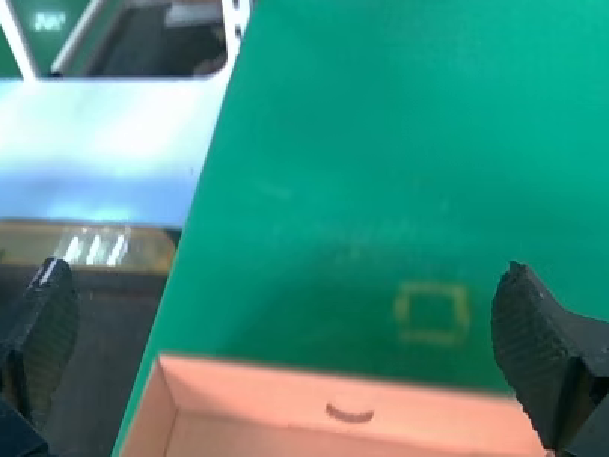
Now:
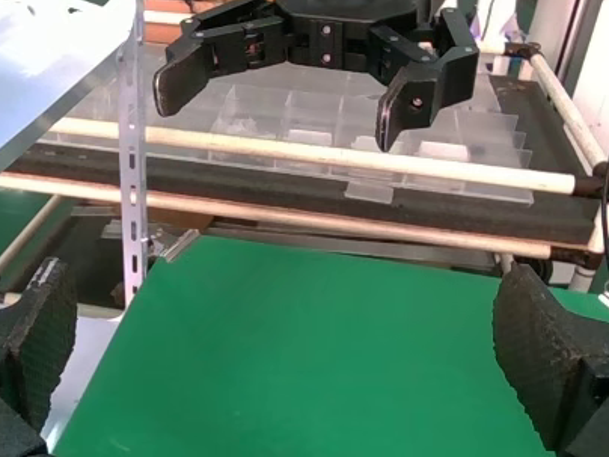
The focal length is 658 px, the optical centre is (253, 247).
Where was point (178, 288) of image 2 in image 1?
[300, 12]
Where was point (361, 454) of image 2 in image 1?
[608, 167]
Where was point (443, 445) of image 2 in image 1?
out of view
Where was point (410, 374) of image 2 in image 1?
out of view
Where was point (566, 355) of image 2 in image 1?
on the gripper
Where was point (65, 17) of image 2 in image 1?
out of view
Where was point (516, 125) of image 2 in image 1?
out of view
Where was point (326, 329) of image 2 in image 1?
[513, 28]
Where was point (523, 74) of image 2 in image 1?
out of view
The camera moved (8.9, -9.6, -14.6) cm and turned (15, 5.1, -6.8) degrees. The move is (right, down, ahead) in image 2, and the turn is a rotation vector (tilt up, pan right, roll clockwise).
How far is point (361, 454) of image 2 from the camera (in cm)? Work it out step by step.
Match in image 1: (608, 167)
Lens distortion: small
With the camera's turn undone = (608, 167) rotated by (-15, -5.1, 6.8) degrees = (535, 378)
Disparity in x = 535 - 361 = 174 px
Pixels from centre = 535 - 253 = 282 px
Depth = (focal length * move right - pixels from centre * move ahead) / disparity = (658 * 8.9 - 282 * (-14.6)) / 174 = (5856.2 - (-4117.2)) / 174 = 9973.4 / 174 = 57.3 cm
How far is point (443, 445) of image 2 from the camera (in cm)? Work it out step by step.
Match in image 1: out of view, so can't triangulate
Depth by eye: about 57.6 cm
